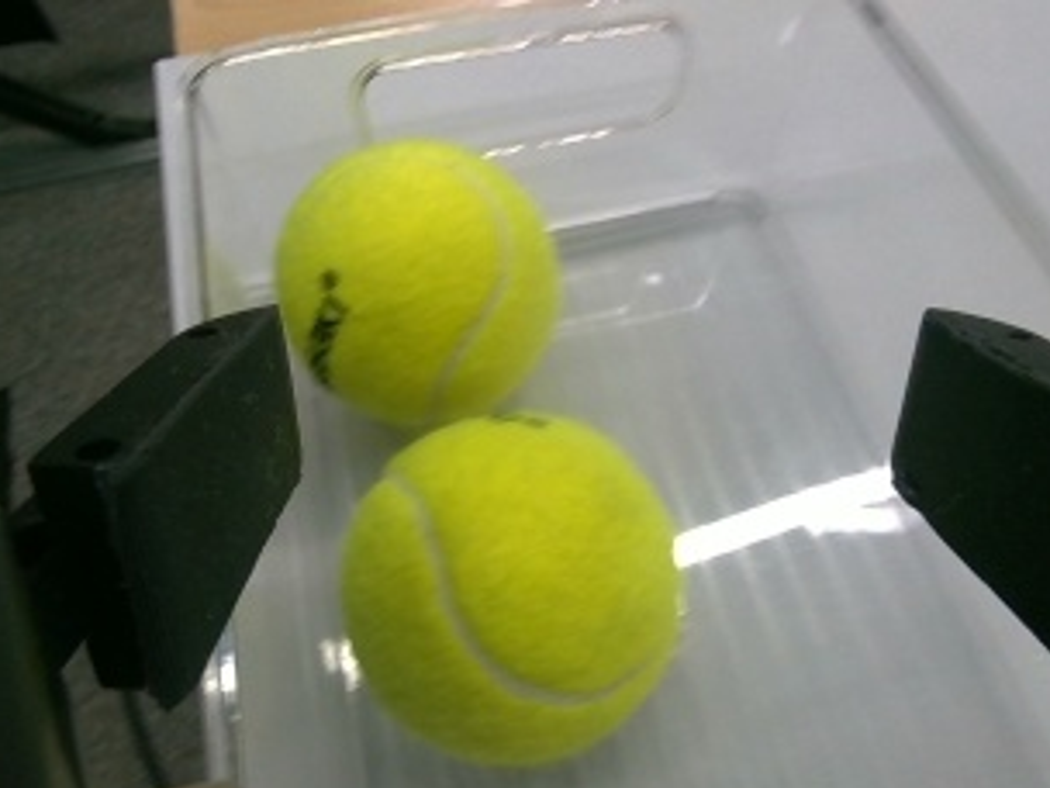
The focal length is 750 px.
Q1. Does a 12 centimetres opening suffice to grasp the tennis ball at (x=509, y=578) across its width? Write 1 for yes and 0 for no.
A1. 1

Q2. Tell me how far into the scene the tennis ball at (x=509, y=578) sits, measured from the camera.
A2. 12.8 centimetres

